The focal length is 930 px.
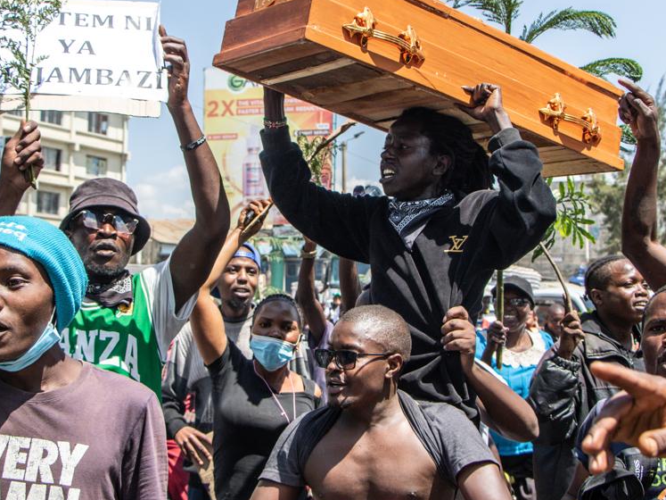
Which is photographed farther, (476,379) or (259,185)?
(259,185)

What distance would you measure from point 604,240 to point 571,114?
40.7 m

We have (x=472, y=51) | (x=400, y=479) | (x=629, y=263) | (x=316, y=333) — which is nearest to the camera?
(x=400, y=479)

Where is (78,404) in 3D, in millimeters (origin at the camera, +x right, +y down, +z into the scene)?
(-697, 421, 2533)

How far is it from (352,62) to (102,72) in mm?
1137

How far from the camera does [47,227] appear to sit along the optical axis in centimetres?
265

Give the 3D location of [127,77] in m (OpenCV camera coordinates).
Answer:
(-0.88, -0.74, 3.98)

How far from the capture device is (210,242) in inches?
145

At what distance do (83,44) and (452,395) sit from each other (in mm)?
2171

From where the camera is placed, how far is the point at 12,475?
243 cm

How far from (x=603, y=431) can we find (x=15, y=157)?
2.54 m

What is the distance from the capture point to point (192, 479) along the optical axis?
233 inches

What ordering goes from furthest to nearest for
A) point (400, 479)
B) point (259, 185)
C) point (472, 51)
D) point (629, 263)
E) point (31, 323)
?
point (259, 185) > point (629, 263) > point (472, 51) > point (400, 479) > point (31, 323)

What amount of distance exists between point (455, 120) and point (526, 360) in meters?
3.40

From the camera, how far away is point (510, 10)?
6.43 metres

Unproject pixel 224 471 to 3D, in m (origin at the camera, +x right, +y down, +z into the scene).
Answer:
(-0.59, 1.20, 5.05)

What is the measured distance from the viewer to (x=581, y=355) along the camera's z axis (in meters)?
4.61

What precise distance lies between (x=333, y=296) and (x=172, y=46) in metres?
17.2

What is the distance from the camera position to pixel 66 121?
5562 cm

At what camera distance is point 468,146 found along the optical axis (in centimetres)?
423

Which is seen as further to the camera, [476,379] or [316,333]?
[316,333]

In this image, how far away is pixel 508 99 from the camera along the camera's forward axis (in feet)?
13.6

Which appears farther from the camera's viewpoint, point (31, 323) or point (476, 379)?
point (476, 379)
